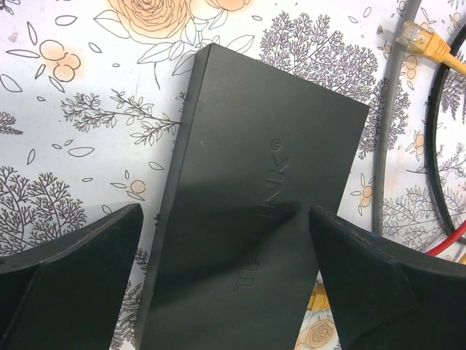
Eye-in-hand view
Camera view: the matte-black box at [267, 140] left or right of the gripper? right
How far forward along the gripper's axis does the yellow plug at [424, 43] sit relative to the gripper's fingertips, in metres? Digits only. 0.103
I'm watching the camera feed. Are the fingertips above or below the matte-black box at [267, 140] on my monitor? below
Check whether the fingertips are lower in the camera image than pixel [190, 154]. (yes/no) yes
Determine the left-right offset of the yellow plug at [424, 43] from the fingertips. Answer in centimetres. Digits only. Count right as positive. 12.9
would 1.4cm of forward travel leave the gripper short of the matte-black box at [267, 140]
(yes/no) yes
